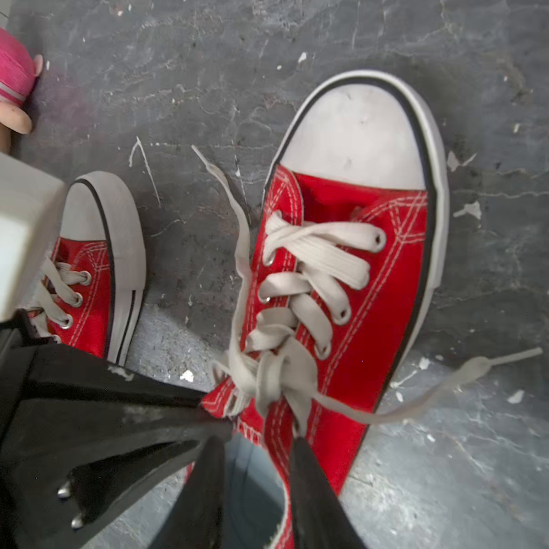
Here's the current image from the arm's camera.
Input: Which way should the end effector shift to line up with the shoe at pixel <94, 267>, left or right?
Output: Left.
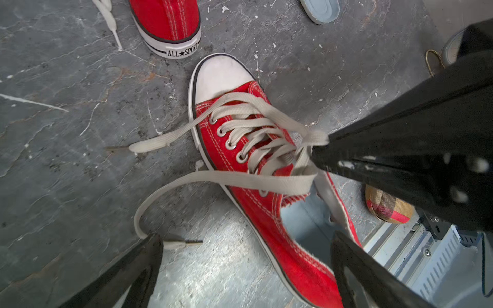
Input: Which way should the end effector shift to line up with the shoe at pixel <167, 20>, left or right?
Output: Left.
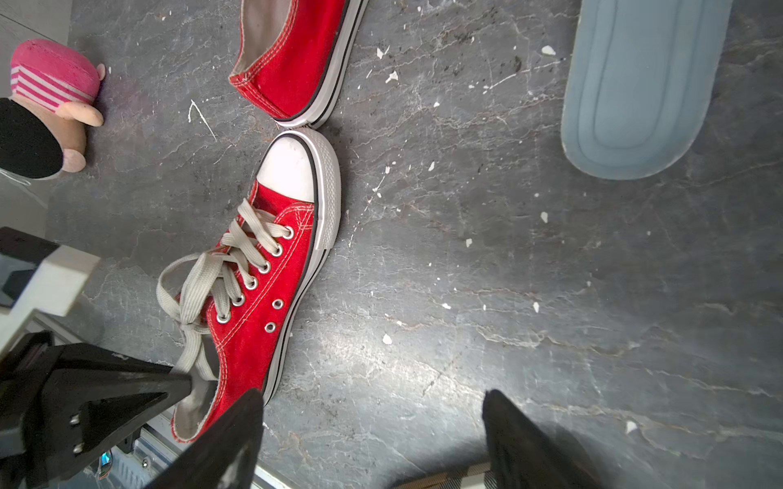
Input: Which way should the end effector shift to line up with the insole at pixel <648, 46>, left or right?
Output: Right.
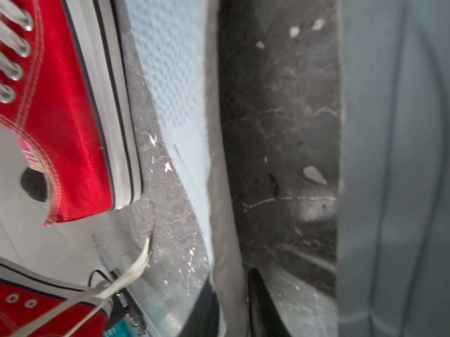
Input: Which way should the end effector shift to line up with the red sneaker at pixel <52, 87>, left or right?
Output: Left.
